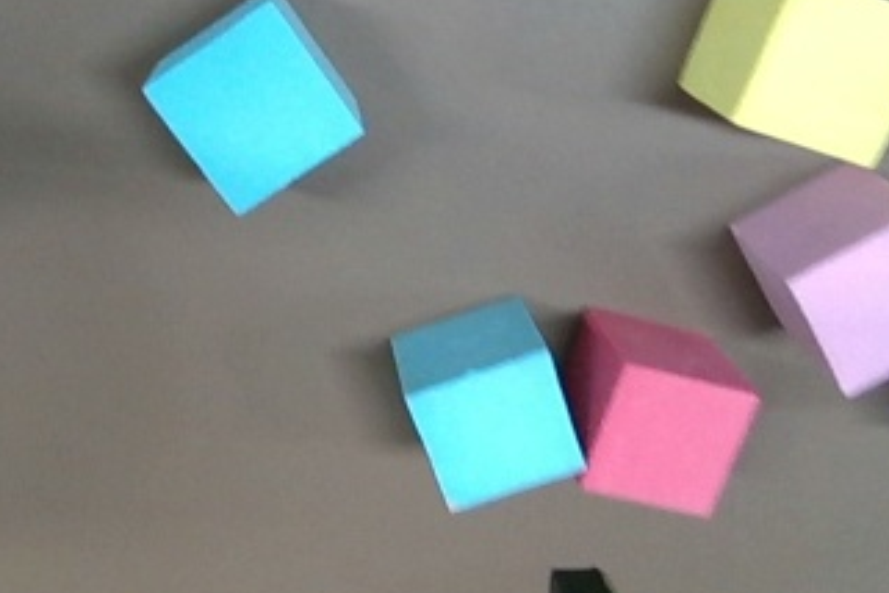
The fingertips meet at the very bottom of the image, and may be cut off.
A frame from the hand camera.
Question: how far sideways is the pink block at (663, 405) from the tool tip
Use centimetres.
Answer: Right 15.9 centimetres.

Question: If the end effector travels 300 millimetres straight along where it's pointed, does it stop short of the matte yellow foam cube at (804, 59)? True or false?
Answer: False.

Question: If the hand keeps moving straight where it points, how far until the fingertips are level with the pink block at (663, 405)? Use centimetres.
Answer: Around 26.9 centimetres.

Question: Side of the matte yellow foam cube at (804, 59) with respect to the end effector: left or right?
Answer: Right.

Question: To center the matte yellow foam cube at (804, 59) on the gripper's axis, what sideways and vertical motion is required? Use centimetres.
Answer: Right 19.5 centimetres and up 8.3 centimetres.

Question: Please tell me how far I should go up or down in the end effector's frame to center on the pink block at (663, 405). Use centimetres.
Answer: Down 5.8 centimetres.

